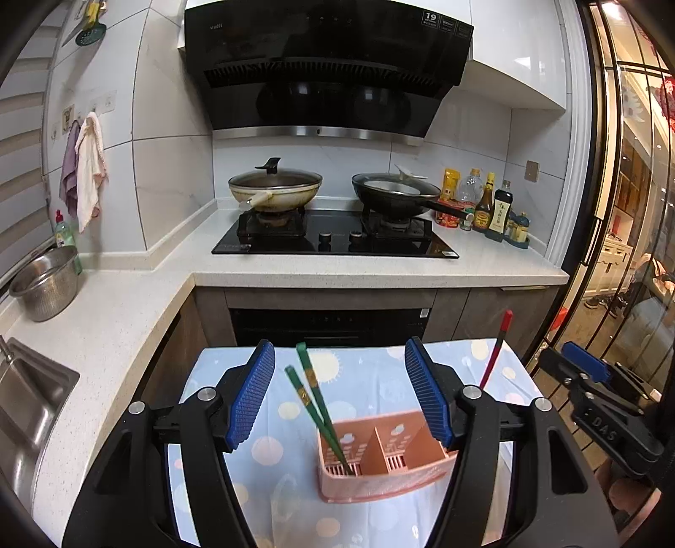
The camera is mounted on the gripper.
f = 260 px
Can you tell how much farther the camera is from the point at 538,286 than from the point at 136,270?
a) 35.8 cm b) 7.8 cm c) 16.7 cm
c) 16.7 cm
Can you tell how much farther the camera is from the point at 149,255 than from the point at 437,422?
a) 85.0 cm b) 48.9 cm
b) 48.9 cm
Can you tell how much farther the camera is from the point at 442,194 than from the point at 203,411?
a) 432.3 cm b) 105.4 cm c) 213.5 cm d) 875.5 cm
b) 105.4 cm
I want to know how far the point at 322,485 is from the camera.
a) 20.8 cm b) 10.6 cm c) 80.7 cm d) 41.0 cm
a) 20.8 cm
